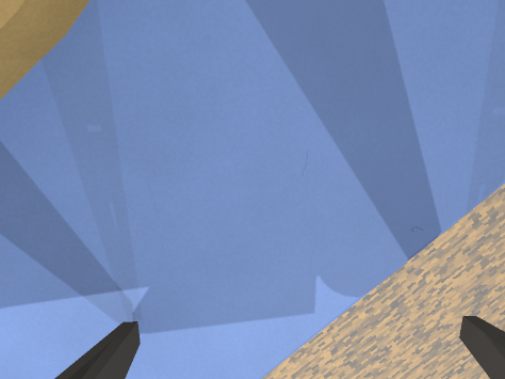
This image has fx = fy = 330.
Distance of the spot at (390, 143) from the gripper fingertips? 49 millimetres
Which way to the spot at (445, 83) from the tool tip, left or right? Right
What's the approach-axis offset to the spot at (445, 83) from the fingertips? 5 millimetres
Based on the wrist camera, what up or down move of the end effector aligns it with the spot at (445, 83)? Up 57 millimetres
